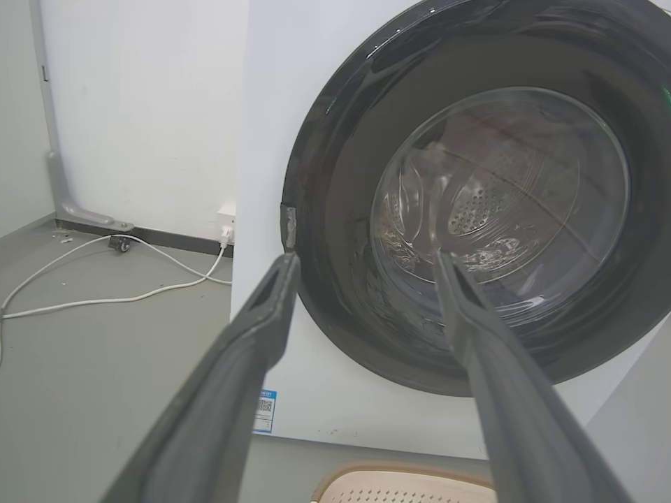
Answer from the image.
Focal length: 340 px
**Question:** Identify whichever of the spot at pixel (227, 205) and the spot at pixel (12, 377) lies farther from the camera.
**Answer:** spot at pixel (227, 205)

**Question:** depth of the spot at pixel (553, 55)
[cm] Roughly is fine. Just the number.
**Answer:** 29

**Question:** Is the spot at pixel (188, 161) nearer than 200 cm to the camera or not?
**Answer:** yep

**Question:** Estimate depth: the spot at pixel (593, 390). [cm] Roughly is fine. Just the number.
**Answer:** 52

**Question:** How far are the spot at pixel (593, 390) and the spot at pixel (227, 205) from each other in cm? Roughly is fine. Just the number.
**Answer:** 103

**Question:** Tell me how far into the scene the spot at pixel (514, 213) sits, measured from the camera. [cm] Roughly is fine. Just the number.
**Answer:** 44

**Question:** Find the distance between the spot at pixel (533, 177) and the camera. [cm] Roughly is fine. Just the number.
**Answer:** 41

